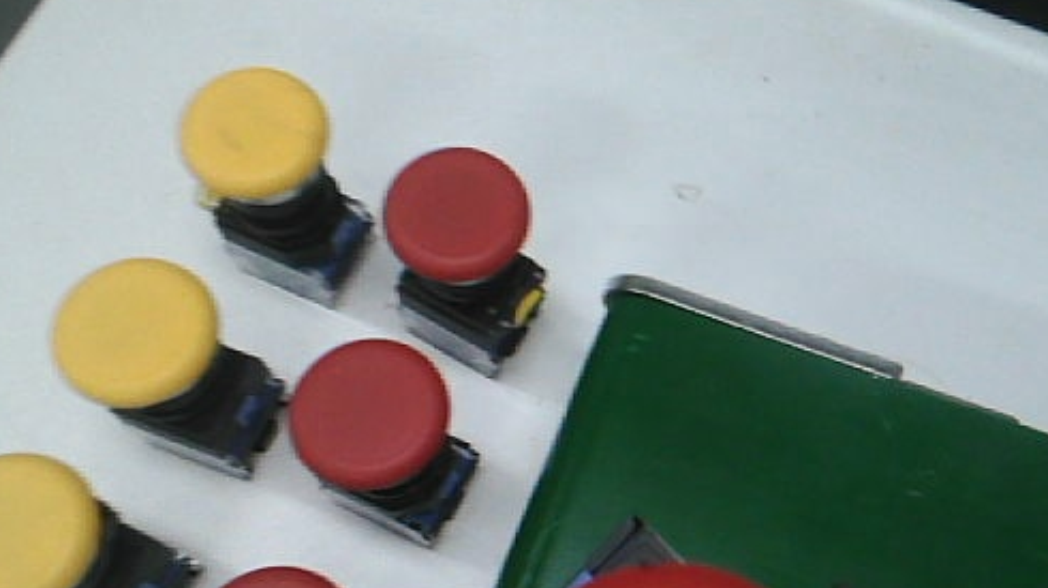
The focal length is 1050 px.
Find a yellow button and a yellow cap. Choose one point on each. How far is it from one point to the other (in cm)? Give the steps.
Yellow button: at (135, 332), depth ≈ 25.3 cm
Yellow cap: at (255, 129), depth ≈ 27.2 cm
Gap across the image ≈ 5.8 cm
Depth gap = 27.2 − 25.3 = 1.9 cm
Distance = √(gap across the image² + depth gap²) = √(5.8² + 1.9²) = 6.1 cm
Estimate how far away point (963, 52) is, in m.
0.394
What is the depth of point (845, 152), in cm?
37.5
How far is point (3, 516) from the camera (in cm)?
24.0
